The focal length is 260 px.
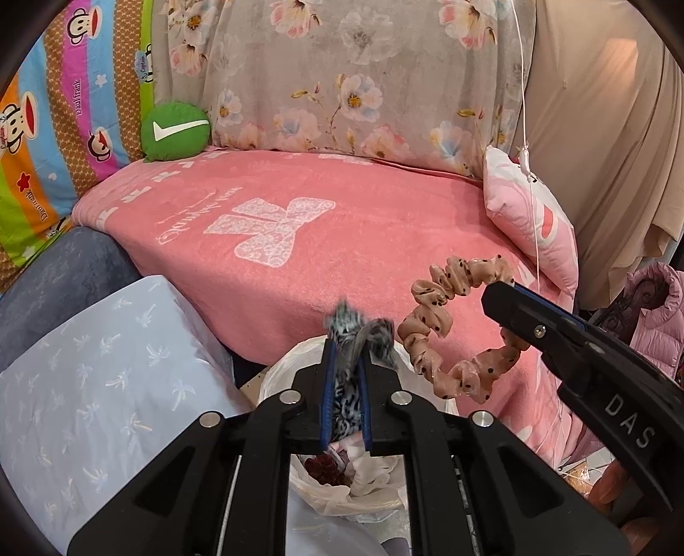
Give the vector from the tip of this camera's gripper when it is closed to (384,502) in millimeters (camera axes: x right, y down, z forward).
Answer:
(39, 200, 71)

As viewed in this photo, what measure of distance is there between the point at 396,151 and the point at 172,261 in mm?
775

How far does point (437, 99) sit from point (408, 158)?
0.798 feet

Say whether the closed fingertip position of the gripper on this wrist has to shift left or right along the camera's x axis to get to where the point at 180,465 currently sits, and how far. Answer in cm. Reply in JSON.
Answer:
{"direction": "left", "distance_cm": 4.4}

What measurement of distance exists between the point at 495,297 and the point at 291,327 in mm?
367

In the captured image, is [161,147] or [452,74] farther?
[161,147]

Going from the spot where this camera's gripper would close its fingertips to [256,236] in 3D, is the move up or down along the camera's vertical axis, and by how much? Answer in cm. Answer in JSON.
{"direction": "up", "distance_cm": 11.9}

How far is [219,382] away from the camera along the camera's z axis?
1.033ft

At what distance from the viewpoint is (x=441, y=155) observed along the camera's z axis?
78.7 centimetres

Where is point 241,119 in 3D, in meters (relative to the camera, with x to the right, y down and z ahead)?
(-0.447, -0.672, 0.894)

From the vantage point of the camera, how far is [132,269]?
63.3cm

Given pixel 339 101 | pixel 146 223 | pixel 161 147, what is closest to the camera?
pixel 146 223

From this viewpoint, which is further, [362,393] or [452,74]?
[452,74]

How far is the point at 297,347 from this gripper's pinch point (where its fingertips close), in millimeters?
230

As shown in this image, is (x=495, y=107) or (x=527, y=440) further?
(x=495, y=107)

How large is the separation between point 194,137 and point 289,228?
0.879 metres

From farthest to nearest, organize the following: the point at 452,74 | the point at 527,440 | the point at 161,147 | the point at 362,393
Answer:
the point at 161,147 > the point at 452,74 > the point at 527,440 > the point at 362,393

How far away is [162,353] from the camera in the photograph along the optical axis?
319 mm

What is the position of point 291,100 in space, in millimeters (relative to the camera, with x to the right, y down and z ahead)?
(-209, -662, 792)

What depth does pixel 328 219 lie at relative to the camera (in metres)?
0.558

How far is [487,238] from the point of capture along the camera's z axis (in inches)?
22.02

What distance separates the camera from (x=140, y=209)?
555mm

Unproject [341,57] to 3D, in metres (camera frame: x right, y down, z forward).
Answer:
(-0.022, -0.731, 0.637)

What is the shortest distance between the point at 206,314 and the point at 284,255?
0.761 ft

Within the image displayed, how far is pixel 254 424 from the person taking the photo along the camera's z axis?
6.3cm

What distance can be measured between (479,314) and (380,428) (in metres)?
0.383

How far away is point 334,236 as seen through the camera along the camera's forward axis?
20.29 inches
